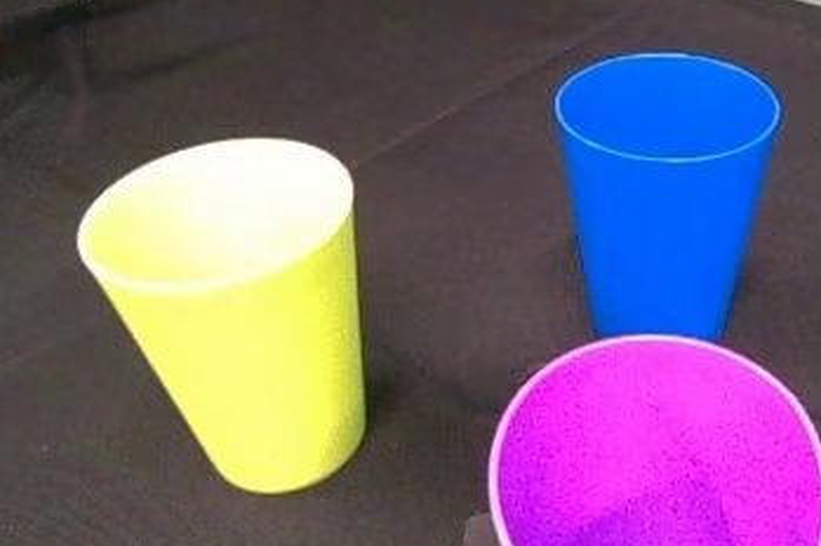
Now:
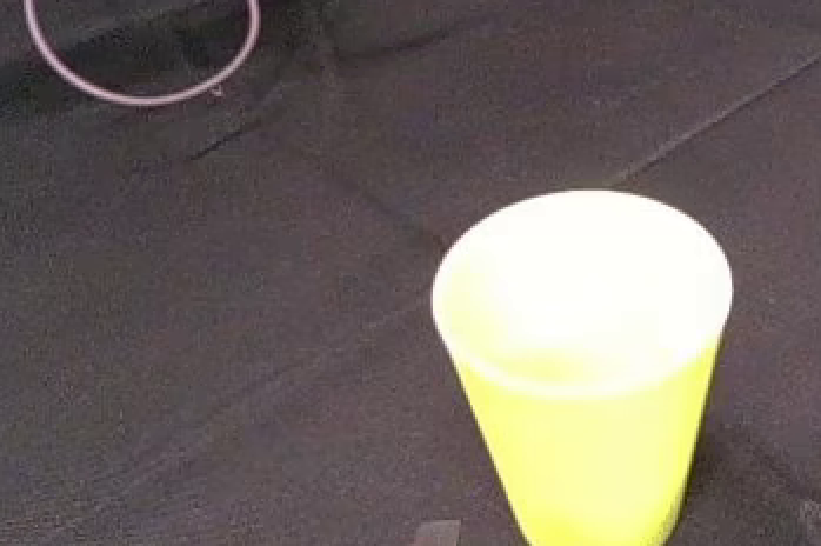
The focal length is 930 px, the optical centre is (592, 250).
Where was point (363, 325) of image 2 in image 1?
[86, 308]
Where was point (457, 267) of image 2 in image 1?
[107, 206]
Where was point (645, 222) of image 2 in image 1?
[286, 158]
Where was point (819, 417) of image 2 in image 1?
[504, 349]
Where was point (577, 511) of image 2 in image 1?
[239, 422]
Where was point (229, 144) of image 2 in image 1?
out of view
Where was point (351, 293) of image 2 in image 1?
[78, 281]
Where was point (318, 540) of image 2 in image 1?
[17, 492]
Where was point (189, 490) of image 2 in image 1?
out of view
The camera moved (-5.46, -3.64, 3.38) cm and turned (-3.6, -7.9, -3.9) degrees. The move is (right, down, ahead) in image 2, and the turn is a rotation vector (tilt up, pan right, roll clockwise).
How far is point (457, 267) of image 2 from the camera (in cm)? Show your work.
Match in image 1: (107, 206)
Lens distortion: small
Corrected for the turn = (107, 206) rotated by (3.6, 7.9, 3.9) degrees = (263, 124)
Disparity in x = 263 - 457 = -194 px
Pixels from centre = 263 - 592 = -329 px
Depth = (focal length * move right - pixels from centre * move ahead) / disparity = (930 * (-5.46) - (-329) * 3.38) / (-194) = (-5077.8 - (-1112.02)) / (-194) = -3965.78 / (-194) = 20.4 cm
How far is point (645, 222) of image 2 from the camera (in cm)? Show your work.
Match in image 1: (286, 158)
Lens distortion: small
Corrected for the turn = (286, 158) rotated by (3.6, 7.9, 3.9) degrees = (429, 87)
Disparity in x = 429 - 645 = -216 px
Pixels from centre = 429 - 592 = -163 px
Depth = (focal length * move right - pixels from centre * move ahead) / disparity = (930 * (-5.46) - (-163) * 3.38) / (-216) = (-5077.8 - (-550.94)) / (-216) = -4526.86 / (-216) = 21.0 cm
